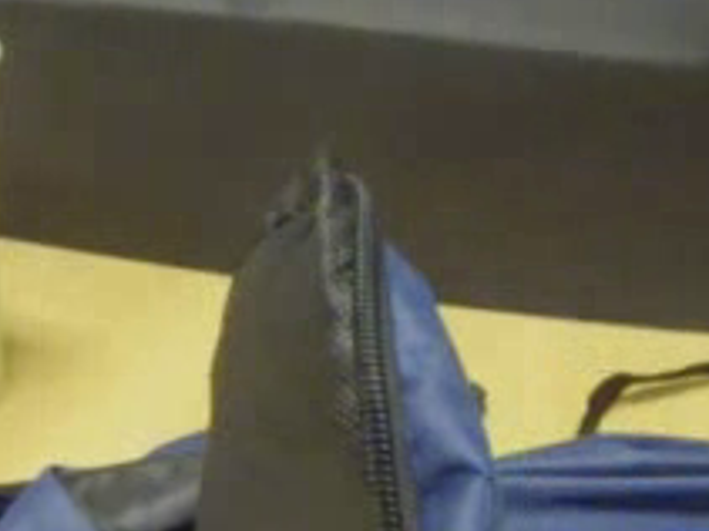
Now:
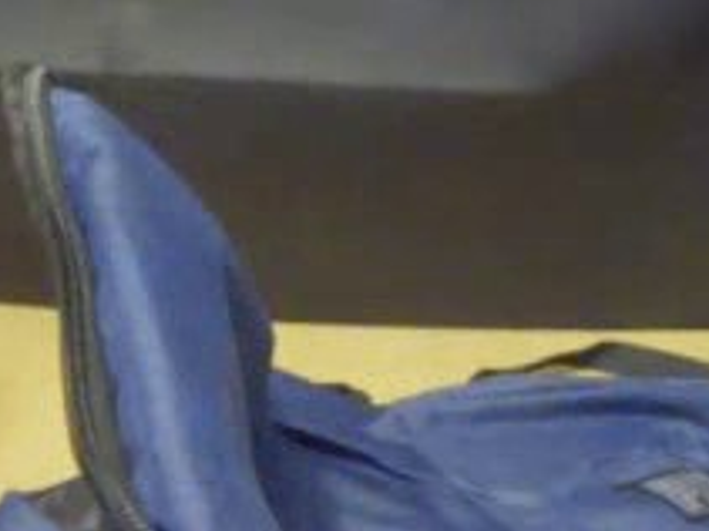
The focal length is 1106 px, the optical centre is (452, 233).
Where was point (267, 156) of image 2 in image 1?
[404, 119]
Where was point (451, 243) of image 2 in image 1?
[604, 229]
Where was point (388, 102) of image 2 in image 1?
[543, 67]
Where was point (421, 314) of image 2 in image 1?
[560, 304]
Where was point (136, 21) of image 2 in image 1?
out of view
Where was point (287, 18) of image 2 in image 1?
out of view
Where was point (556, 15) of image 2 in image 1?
out of view
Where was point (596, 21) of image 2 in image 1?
out of view
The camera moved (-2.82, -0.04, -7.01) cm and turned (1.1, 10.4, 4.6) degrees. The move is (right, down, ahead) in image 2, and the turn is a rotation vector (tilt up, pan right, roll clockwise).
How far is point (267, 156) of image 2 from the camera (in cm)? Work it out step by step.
Same point in image 1: (404, 119)
Lens distortion: too large to triangulate
Depth ~ 69.8 cm
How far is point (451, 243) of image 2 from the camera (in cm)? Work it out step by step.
Same point in image 1: (604, 229)
Lens distortion: small
Without the rotation = (604, 229) rotated by (-1.1, -10.4, -4.6) degrees = (403, 246)
Parallax in x = 403 - 451 = -48 px
Pixels from centre = 403 - 452 = -49 px
Depth = (focal length * move right - pixels from centre * move ahead) / parallax = (1106 * (-2.82) - (-49) * (-7.01)) / (-48) = (-3118.92 - 343.49) / (-48) = -3462.41 / (-48) = 72.1 cm
